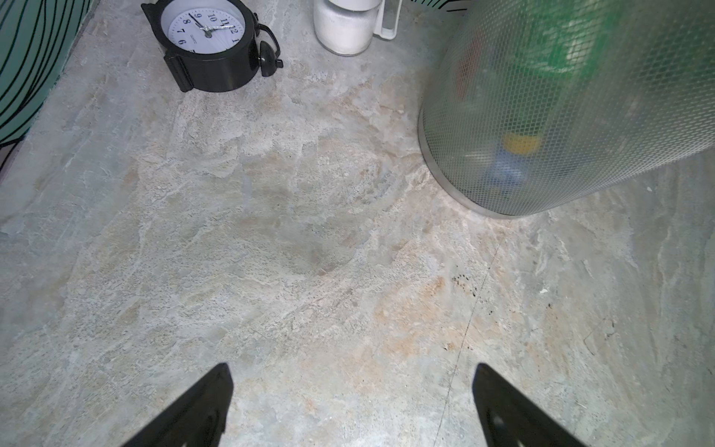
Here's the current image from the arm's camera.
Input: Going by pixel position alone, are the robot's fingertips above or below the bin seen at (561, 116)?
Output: below
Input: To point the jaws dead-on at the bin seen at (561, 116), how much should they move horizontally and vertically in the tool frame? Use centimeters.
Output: 15 cm right, 8 cm up
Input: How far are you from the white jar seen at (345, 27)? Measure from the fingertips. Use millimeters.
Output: approximately 364 mm
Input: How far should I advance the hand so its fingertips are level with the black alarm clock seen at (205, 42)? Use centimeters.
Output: approximately 28 cm
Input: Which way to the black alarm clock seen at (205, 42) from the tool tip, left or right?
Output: left
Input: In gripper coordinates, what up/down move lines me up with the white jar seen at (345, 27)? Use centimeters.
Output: 16 cm up
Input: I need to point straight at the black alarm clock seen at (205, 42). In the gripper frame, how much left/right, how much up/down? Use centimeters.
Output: 16 cm left, 14 cm up
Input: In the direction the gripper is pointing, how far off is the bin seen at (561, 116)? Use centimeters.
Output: approximately 13 cm
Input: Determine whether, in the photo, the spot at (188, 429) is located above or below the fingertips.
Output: below
